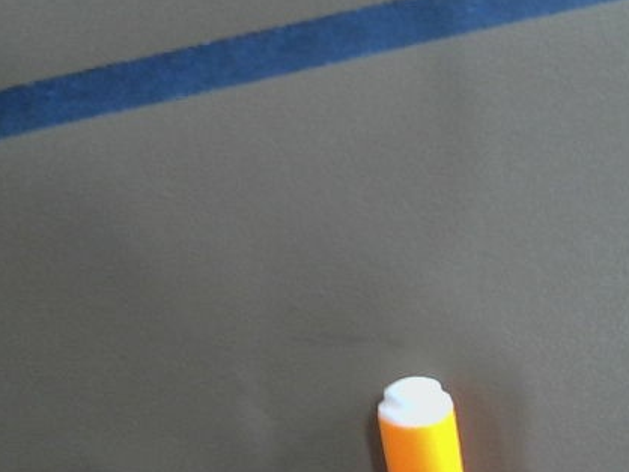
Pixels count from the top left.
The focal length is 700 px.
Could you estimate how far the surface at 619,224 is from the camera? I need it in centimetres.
15.2
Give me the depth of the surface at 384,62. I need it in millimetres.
148
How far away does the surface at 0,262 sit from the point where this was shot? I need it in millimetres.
154
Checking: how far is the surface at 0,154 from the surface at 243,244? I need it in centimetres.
5.5
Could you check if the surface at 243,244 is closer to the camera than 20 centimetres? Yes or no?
yes
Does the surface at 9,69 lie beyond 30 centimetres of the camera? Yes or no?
no
